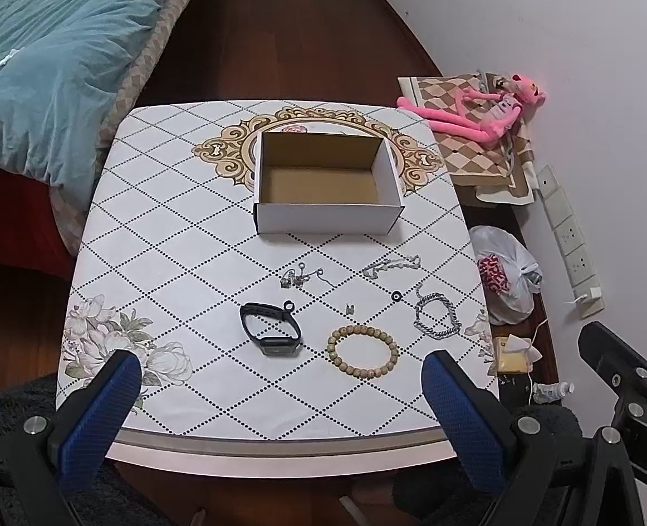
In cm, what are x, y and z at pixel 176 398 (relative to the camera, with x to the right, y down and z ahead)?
(-16.1, 15.5, 33.8)

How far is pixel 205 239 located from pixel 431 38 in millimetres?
1539

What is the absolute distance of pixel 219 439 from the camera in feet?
1.075

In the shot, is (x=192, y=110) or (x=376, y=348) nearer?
(x=376, y=348)

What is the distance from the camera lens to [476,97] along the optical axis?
0.944m

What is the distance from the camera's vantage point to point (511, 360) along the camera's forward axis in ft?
2.614

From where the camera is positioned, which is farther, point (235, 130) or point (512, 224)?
point (512, 224)

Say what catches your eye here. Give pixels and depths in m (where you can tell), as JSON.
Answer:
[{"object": "patterned table", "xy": [166, 231], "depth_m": 0.421}, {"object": "thin silver chain", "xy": [391, 264]}, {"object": "wooden bead bracelet", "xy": [362, 351]}, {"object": "small pendant chain", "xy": [302, 276]}, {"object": "empty open white cardboard box", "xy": [327, 184], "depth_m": 0.487}, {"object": "silver chain bracelet", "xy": [436, 317]}]

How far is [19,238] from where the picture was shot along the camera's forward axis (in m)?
0.470

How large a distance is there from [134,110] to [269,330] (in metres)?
0.474

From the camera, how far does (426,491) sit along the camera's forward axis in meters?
0.462

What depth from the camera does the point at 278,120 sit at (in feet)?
1.760

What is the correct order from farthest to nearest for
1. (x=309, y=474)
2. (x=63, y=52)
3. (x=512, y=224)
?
(x=512, y=224), (x=63, y=52), (x=309, y=474)

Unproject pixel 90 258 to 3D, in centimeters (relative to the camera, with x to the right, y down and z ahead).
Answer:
(-31.2, -0.4, 38.5)

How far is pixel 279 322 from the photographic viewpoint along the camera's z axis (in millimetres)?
395

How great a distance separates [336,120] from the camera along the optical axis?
0.555 metres

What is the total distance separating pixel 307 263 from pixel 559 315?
82.7 centimetres

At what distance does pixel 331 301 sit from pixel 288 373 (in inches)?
3.98
